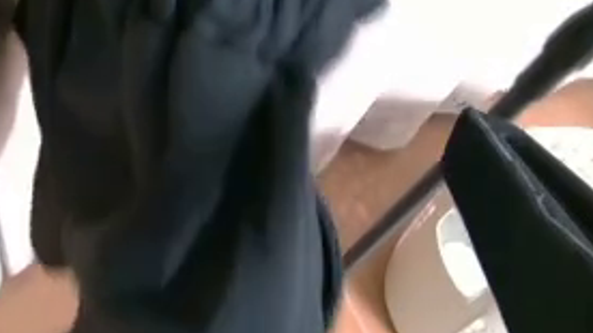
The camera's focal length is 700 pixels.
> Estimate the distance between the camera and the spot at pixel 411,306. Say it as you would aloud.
One hundred twenty-three centimetres
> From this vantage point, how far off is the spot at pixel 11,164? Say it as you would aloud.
Eighty-four centimetres
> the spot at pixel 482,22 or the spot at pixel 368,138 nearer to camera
The spot at pixel 482,22
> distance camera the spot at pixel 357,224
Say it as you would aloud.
One hundred forty-two centimetres
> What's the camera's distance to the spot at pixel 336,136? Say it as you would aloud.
One hundred twenty-eight centimetres
